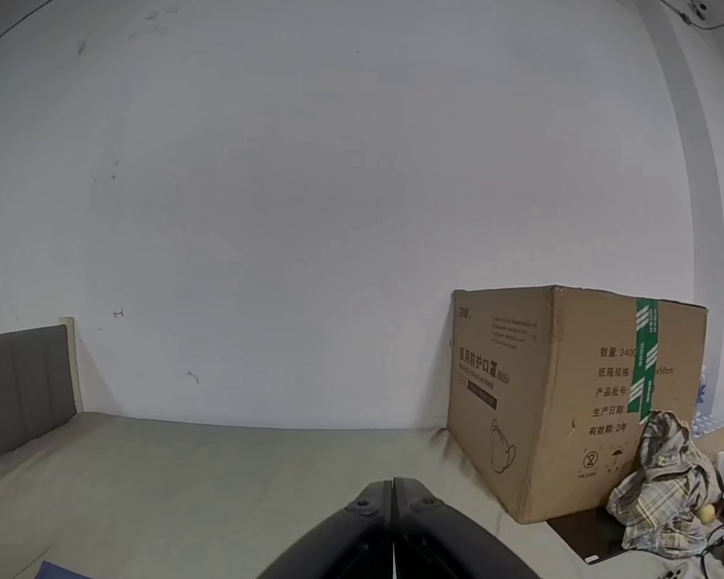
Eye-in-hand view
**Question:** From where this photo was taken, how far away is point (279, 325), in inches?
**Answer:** 43.9

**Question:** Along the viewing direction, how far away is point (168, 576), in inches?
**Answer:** 13.7

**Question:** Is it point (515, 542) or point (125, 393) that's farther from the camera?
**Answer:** point (125, 393)

